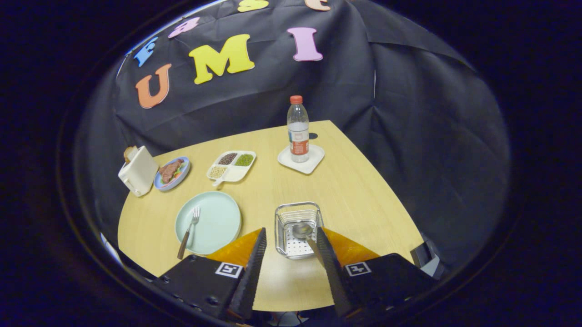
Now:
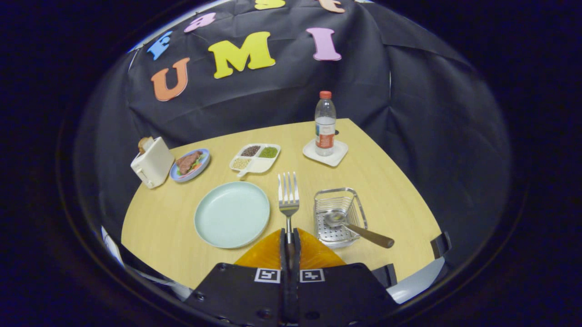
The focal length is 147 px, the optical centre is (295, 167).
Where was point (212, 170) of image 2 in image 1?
[192, 179]
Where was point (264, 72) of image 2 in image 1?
[244, 76]
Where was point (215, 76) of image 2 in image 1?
[196, 82]
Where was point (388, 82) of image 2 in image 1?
[372, 81]
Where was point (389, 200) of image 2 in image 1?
[365, 210]
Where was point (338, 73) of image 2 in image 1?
[319, 73]
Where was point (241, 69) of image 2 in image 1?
[220, 73]
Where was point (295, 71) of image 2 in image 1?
[274, 74]
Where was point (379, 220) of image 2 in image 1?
[352, 229]
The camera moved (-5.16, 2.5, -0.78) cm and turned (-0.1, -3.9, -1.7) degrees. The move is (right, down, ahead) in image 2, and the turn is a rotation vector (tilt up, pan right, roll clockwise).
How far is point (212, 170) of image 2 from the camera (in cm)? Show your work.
In image 1: (192, 179)
Lens distortion: too large to triangulate
Depth ≈ 49.0 cm
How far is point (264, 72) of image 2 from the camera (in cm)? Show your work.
In image 1: (244, 76)
Lens distortion: too large to triangulate
Depth ≈ 63.4 cm
